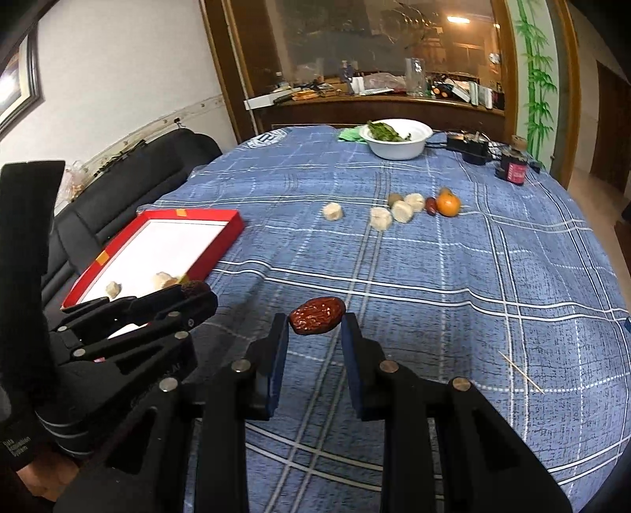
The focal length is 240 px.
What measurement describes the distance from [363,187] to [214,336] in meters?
0.281

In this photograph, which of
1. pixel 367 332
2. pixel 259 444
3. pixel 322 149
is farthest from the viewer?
pixel 322 149

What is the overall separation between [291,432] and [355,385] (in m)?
0.095

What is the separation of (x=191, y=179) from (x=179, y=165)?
0.739m

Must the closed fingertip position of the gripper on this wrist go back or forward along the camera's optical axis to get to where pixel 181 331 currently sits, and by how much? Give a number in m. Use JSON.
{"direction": "back", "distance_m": 0.028}

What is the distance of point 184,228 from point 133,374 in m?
0.329

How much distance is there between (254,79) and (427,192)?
1.158 m

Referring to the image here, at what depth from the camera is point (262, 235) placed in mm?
293

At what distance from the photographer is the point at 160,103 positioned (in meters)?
1.003

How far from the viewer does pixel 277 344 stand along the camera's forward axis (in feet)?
0.296

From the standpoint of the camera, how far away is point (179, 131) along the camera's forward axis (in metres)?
1.049

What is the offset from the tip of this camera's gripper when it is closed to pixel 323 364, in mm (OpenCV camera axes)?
(7, 39, 36)

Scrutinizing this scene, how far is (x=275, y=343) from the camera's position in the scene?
90 mm

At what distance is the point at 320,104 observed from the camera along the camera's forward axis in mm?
803

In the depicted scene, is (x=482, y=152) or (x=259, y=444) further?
(x=482, y=152)

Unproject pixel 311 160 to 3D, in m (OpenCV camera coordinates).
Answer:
(-0.002, -0.201, 0.462)

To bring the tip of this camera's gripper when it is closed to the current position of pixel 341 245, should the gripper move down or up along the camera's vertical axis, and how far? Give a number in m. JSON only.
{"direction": "up", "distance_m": 0.052}

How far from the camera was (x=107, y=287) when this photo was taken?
0.247 m

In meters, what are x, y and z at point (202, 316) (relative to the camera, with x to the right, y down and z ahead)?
(-0.072, 0.036, 0.144)

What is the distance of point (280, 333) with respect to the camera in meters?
0.099

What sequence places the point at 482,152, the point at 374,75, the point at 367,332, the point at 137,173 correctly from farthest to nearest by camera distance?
the point at 137,173 > the point at 374,75 > the point at 482,152 > the point at 367,332

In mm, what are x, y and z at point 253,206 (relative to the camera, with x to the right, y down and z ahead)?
(-91, -82, 360)

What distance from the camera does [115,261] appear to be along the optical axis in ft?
1.055

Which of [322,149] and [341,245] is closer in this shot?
[341,245]

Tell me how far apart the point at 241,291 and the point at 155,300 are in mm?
100

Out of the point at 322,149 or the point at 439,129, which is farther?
the point at 439,129

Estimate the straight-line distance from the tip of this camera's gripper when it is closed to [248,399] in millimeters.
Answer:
67
